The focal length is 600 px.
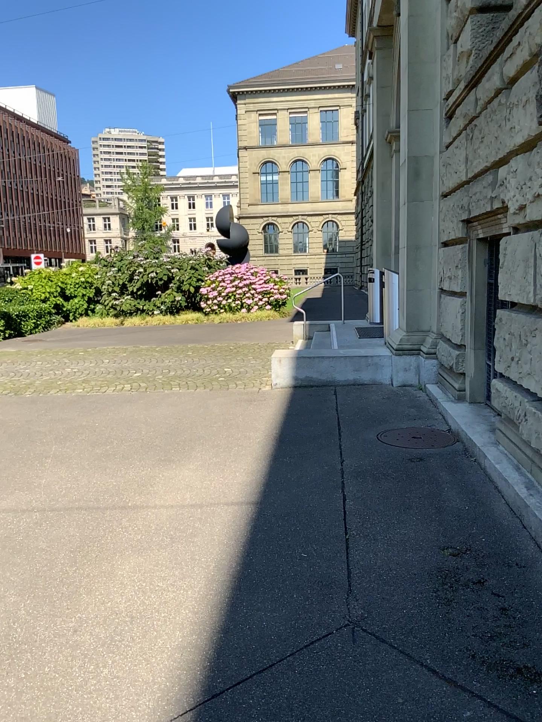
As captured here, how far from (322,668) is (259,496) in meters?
1.77

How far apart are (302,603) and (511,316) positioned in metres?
2.47

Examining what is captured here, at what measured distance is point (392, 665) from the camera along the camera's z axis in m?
2.26

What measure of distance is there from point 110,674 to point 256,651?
566 mm

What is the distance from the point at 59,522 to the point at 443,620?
234cm

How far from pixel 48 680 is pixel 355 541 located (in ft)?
5.44

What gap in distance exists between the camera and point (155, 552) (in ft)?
10.6

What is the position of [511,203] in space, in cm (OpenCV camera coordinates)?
(160, -100, 400)

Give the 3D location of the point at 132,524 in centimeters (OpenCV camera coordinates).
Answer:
(-82, 103, 361)

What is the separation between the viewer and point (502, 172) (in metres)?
4.19

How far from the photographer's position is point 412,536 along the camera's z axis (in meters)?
3.29

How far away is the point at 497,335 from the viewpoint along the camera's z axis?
4324 mm

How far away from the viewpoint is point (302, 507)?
377cm

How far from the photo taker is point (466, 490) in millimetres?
3848

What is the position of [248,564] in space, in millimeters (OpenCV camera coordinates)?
(-110, 1082, 3080)

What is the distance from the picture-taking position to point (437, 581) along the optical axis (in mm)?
2828

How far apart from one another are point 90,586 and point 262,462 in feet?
6.49

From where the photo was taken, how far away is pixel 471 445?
4.50m
